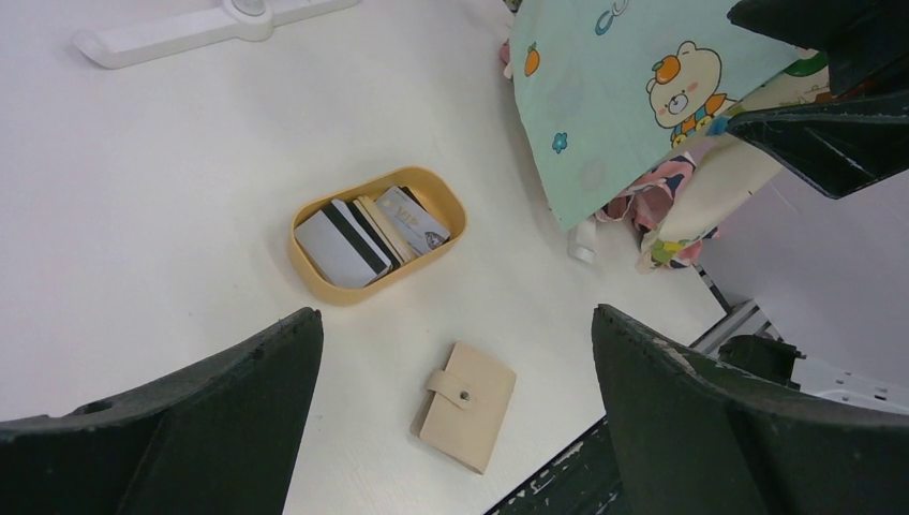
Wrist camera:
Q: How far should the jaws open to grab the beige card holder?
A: 78mm
